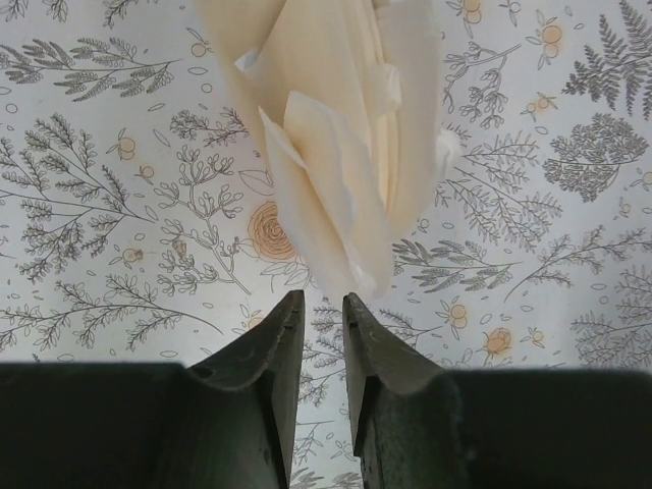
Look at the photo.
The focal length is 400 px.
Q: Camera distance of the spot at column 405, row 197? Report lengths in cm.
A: Around 16.9 cm.
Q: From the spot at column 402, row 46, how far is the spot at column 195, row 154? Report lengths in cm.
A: Around 15.7 cm.
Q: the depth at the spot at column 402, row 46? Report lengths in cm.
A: Around 13.8 cm.
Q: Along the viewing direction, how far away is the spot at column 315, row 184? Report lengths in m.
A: Around 0.154 m.
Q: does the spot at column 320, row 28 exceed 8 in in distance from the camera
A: No.
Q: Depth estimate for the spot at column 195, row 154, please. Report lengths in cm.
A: Around 25.0 cm.
